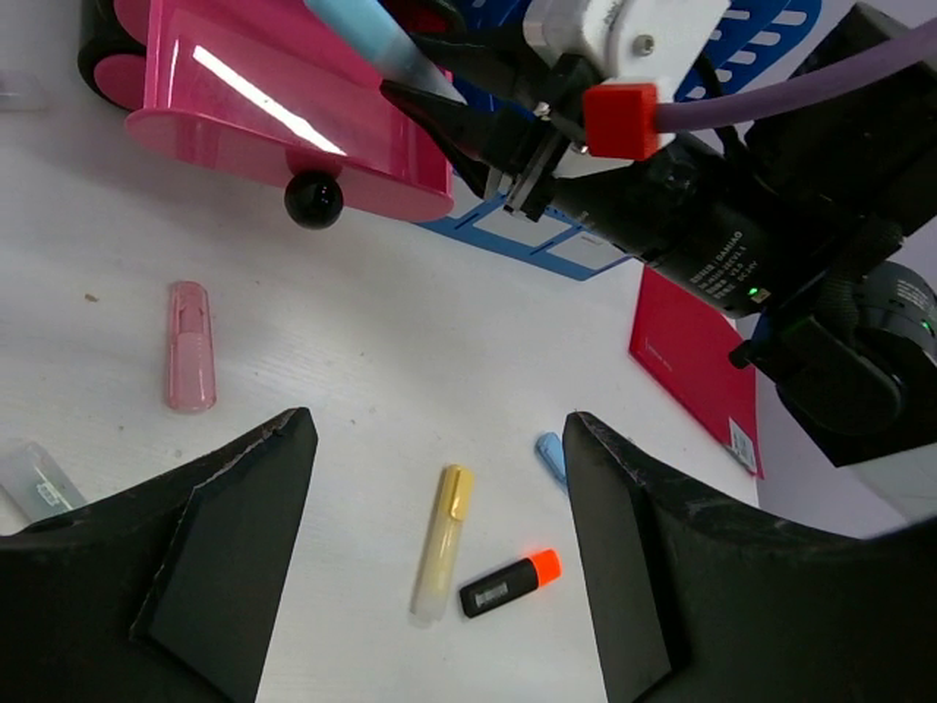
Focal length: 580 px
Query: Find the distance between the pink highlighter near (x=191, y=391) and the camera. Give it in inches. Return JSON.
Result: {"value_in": 13.8}
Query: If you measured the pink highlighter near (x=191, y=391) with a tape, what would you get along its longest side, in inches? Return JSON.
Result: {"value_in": 3.4}
